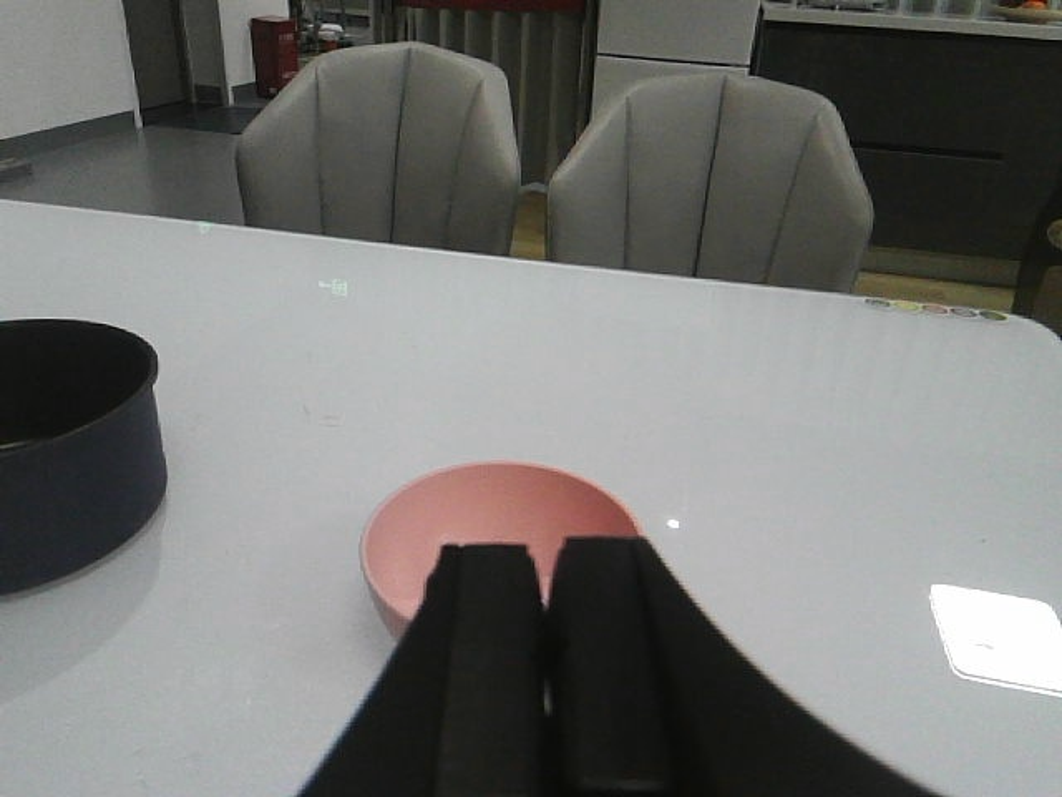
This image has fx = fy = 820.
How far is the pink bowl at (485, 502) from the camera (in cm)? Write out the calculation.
Actual size ~ 13.3 cm
Edges: (364, 567), (616, 499)
Apparent size = sqrt((616 - 364)**2 + (567 - 499)**2) = 261 px
Distance = focal length * actual size / apparent size = 820 * 13.3 / 261 = 41.8 cm
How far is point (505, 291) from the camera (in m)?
0.846
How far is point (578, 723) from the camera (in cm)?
8.2
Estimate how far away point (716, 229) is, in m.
1.323
